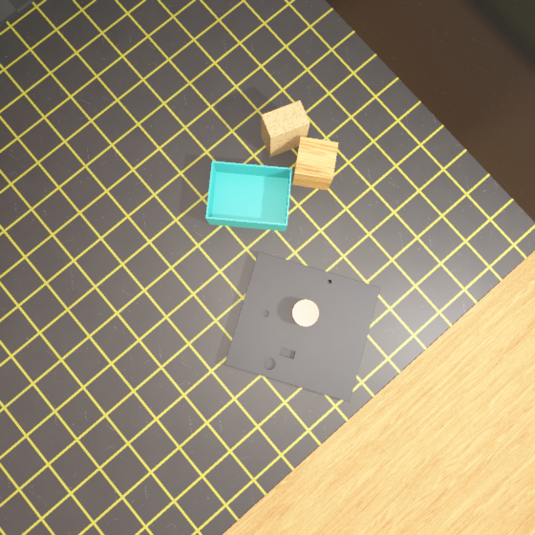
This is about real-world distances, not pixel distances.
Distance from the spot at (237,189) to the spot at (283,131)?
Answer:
approximately 5 inches
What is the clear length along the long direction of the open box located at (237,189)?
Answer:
approximately 5 inches
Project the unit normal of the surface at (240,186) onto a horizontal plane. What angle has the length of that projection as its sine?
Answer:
approximately 0°
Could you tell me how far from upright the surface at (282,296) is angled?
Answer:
approximately 90°
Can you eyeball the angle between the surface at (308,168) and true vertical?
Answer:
approximately 90°
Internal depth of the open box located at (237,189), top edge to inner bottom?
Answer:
approximately 2 inches
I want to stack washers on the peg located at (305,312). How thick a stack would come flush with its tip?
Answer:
approximately 1 inch
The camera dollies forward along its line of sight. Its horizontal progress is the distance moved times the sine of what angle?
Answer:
approximately 6°
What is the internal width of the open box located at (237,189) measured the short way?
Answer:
approximately 3 inches
